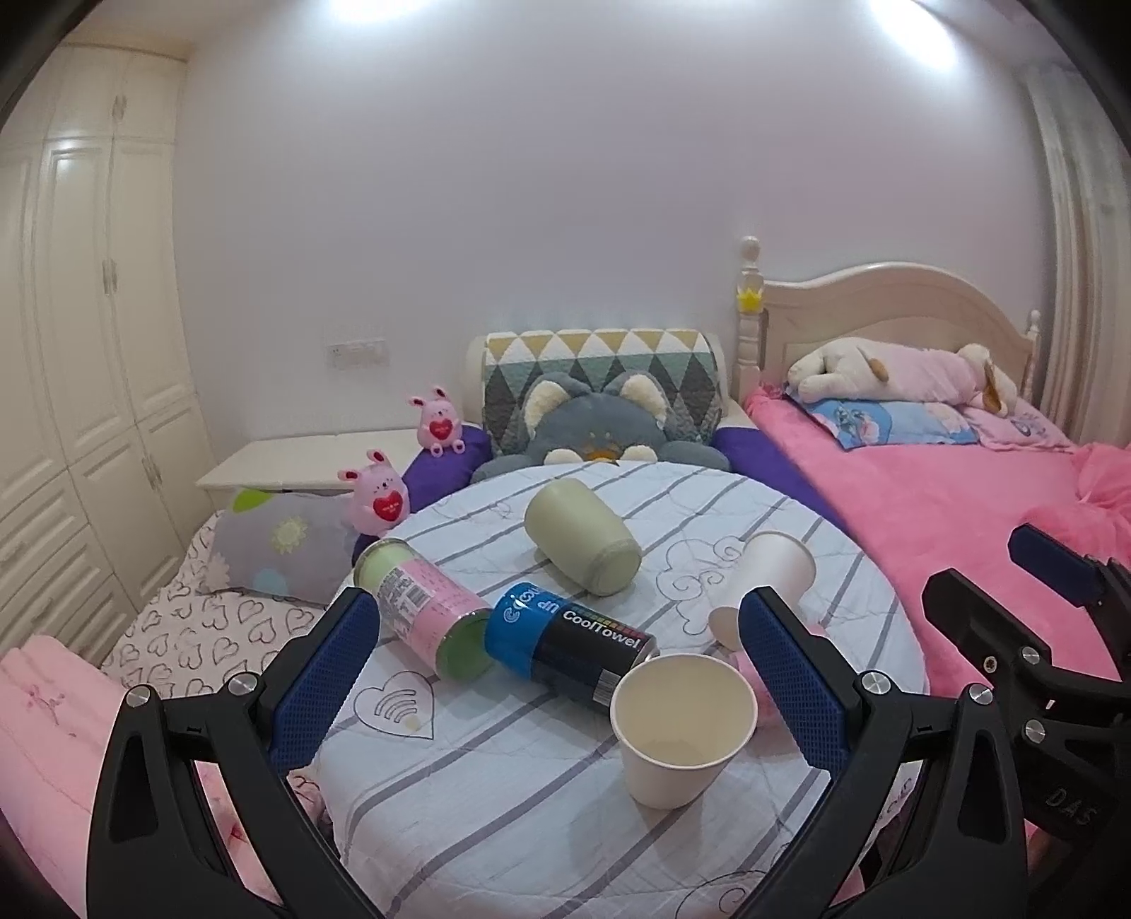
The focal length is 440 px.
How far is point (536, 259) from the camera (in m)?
1.196
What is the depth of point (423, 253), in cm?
120.3
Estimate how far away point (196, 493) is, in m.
1.436
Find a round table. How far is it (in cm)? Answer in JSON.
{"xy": [495, 814], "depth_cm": 19.6}
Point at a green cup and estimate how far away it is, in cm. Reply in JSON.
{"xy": [584, 538], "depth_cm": 37.1}
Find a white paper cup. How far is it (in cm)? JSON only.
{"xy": [681, 729], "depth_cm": 22.4}
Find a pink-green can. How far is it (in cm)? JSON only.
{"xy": [425, 609], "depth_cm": 28.6}
